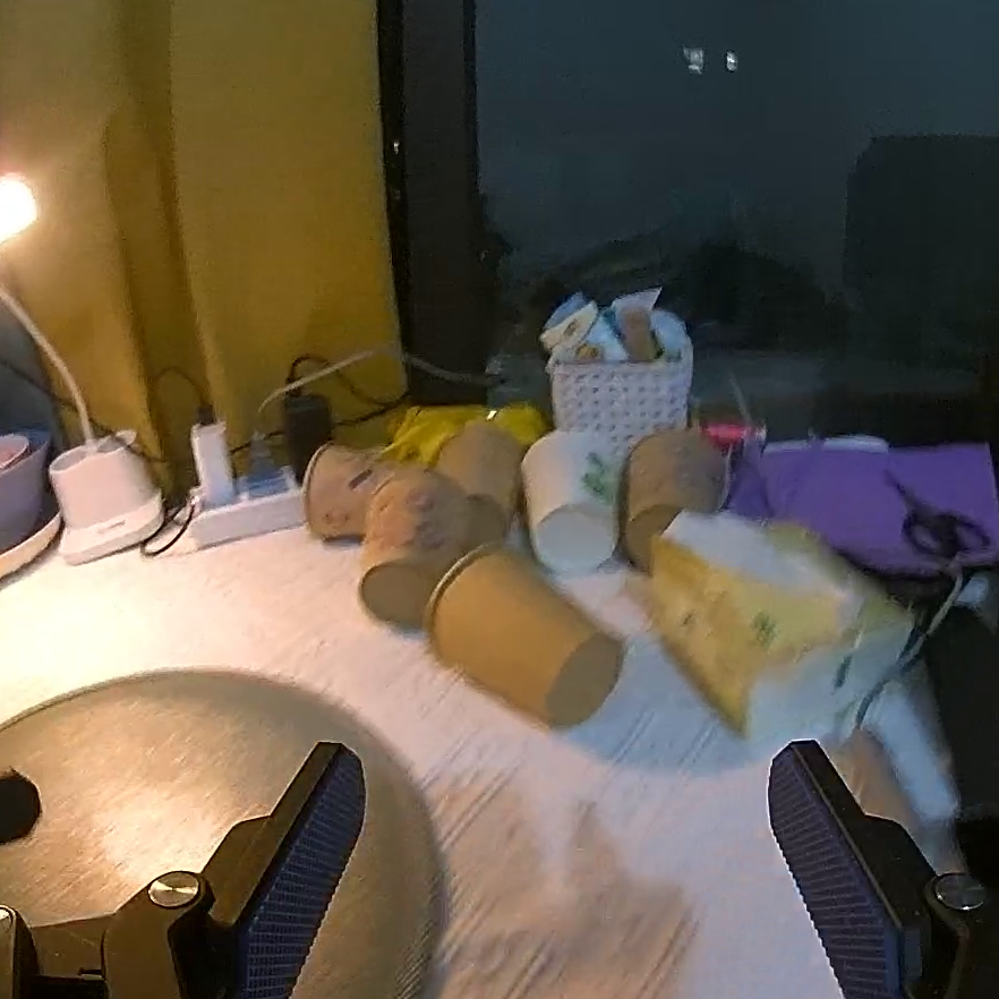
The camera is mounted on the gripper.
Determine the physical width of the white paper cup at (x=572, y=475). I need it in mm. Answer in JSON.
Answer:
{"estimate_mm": 59}
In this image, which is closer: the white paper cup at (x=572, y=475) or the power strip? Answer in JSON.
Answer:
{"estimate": "white paper cup"}
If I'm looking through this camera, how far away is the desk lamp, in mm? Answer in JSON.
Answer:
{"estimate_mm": 515}
